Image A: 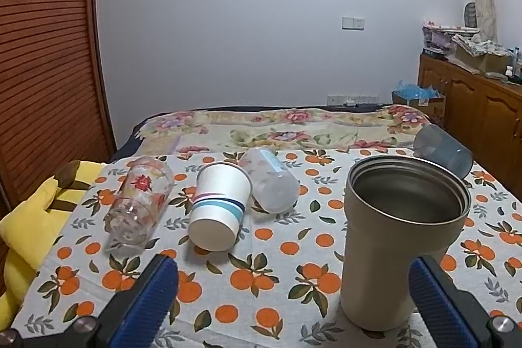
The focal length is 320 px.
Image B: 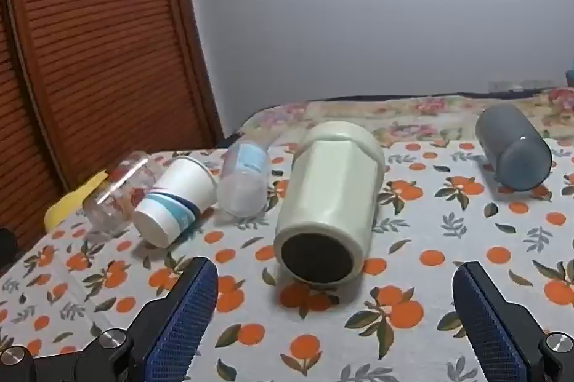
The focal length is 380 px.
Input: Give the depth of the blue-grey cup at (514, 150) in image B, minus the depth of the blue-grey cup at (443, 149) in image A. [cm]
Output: -12.1 cm
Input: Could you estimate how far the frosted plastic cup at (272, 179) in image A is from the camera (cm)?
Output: 37.3 cm
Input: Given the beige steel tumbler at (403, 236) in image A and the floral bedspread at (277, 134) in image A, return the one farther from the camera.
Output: the floral bedspread
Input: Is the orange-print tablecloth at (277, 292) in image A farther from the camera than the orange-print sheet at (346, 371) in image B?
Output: yes
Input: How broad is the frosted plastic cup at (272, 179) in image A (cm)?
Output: 5.1 cm
